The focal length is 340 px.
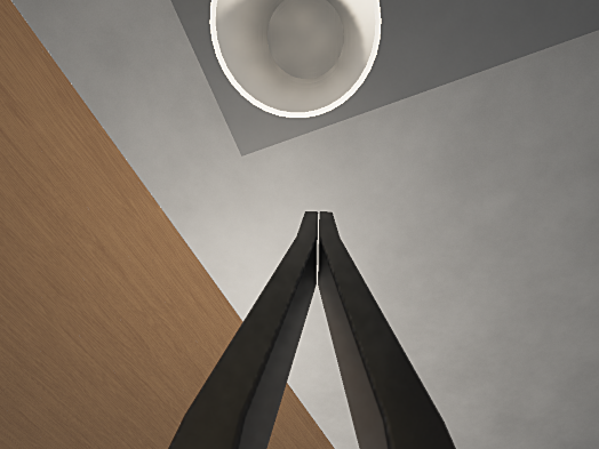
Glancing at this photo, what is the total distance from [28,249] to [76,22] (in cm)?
139.1

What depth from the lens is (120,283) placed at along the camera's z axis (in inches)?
54.78

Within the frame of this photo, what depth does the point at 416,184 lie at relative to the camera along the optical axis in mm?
307

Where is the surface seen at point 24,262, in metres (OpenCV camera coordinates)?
(-1.047, 0.139, 1.382)

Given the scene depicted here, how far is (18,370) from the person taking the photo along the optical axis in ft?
5.471

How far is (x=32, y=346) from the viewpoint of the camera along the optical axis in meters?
1.589

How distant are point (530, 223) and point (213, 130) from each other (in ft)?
1.004

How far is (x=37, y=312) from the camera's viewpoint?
1.495 m

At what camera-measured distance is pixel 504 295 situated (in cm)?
35.3

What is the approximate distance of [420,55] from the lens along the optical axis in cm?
25.8

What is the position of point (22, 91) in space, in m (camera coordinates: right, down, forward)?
(-0.843, -0.410, 1.085)

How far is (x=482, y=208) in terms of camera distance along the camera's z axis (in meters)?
0.312

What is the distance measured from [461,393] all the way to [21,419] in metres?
2.257
